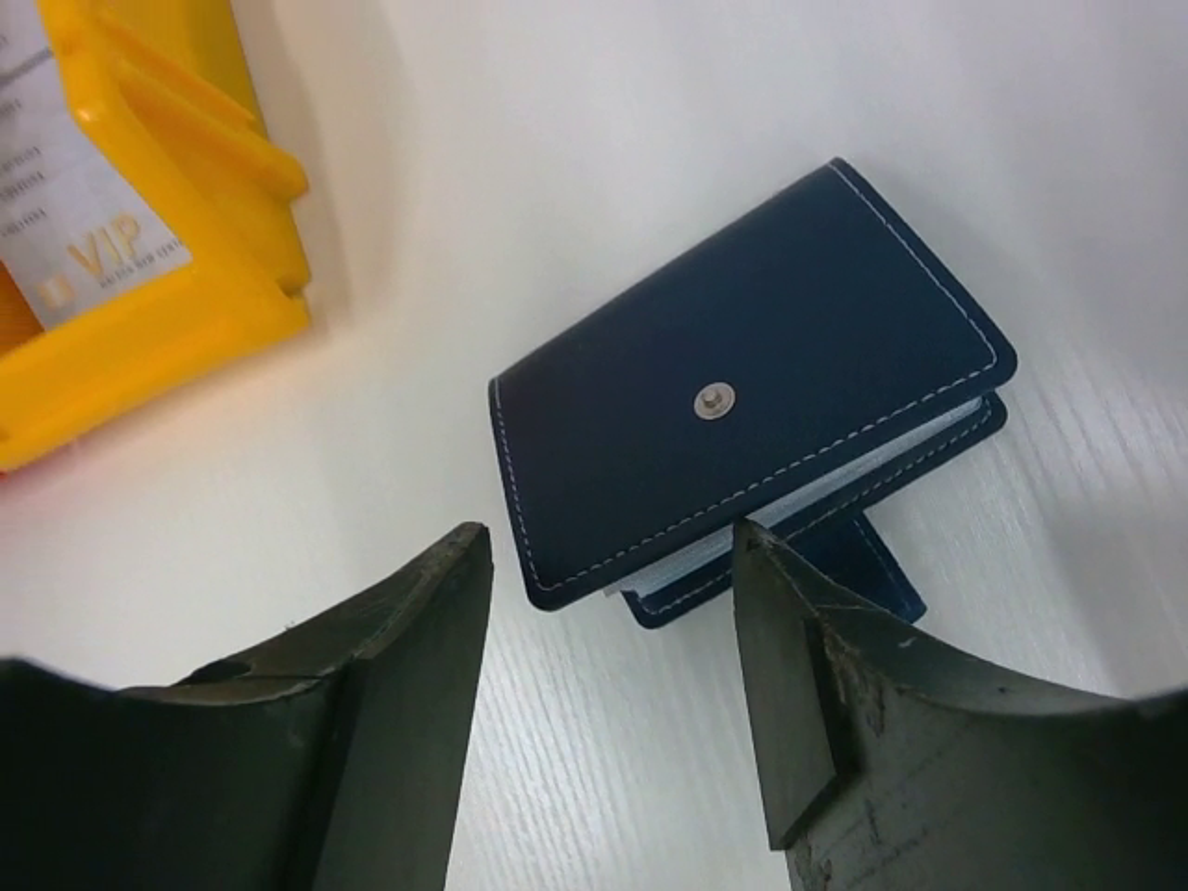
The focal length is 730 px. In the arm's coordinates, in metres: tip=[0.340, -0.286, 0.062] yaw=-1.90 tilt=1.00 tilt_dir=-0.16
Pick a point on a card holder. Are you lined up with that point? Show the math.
Card holder: pixel (752, 381)
Going straight down, the gripper lands at: (608, 540)
Offset right in the picture ≈ 0.030 m
Offset up in the picture ≈ 0.032 m
Picture right, in the arm's axes = (cos(yaw), sin(yaw)) = (cos(-1.90), sin(-1.90)) = (-0.323, -0.946)
Picture up, in the arm's axes = (-sin(yaw), cos(yaw)) = (0.946, -0.323)
Move = offset right * picture right + offset up * picture up = 0.030 * (-0.323, -0.946) + 0.032 * (0.946, -0.323) = (0.021, -0.039) m
Goal = tip + move = (0.340, -0.286) + (0.021, -0.039) = (0.361, -0.325) m
Distance to move = sqrt(0.021^2 + (-0.039)^2) = 0.044 m
Lined up (within 0.02 m)? 0.044 >= 0.02, so no
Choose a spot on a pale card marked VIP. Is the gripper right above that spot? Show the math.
Pale card marked VIP: pixel (93, 260)
Going straight down, the gripper lands at: (608, 540)
Offset right in the picture ≈ -0.171 m
Offset up in the picture ≈ 0.084 m
Picture right, in the arm's axes = (cos(yaw), sin(yaw)) = (cos(-1.90), sin(-1.90)) = (-0.323, -0.946)
Picture up, in the arm's axes = (-sin(yaw), cos(yaw)) = (0.946, -0.323)
Move = offset right * picture right + offset up * picture up = -0.171 * (-0.323, -0.946) + 0.084 * (0.946, -0.323) = (0.135, 0.135) m
Goal = tip + move = (0.340, -0.286) + (0.135, 0.135) = (0.475, -0.151) m
Distance to move = sqrt(0.135^2 + 0.135^2) = 0.191 m
Lined up (within 0.02 m)? 0.191 >= 0.02, so no
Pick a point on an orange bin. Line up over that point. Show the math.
Orange bin: pixel (130, 335)
Going straight down, the gripper lands at: (608, 540)
Offset right in the picture ≈ -0.136 m
Offset up in the picture ≈ 0.054 m
Picture right, in the arm's axes = (cos(yaw), sin(yaw)) = (cos(-1.90), sin(-1.90)) = (-0.323, -0.946)
Picture up, in the arm's axes = (-sin(yaw), cos(yaw)) = (0.946, -0.323)
Move = offset right * picture right + offset up * picture up = -0.136 * (-0.323, -0.946) + 0.054 * (0.946, -0.323) = (0.095, 0.111) m
Goal = tip + move = (0.340, -0.286) + (0.095, 0.111) = (0.435, -0.175) m
Distance to move = sqrt(0.095^2 + 0.111^2) = 0.146 m
Lined up before moving (within 0.02 m)? 0.146 >= 0.02, so no
